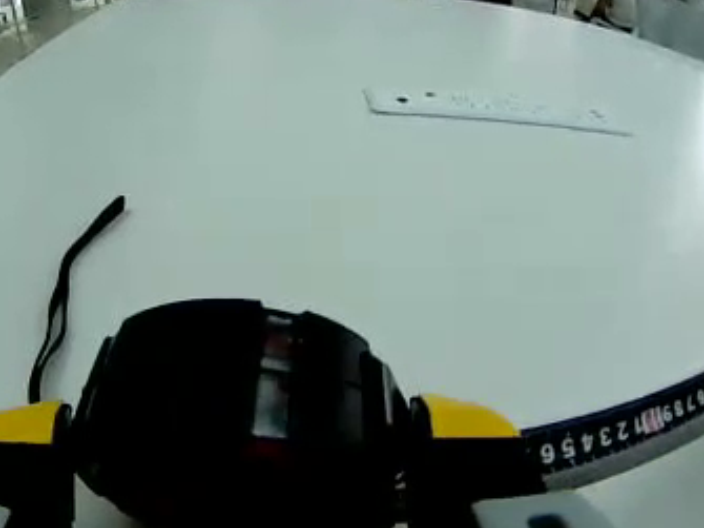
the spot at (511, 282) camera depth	0.226 meters.
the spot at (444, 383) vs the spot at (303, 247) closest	The spot at (444, 383).
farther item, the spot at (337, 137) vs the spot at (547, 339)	The spot at (337, 137).
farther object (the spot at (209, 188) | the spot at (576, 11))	The spot at (576, 11).
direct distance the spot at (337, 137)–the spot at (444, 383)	0.203 meters.
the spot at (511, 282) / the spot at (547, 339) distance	0.038 meters.
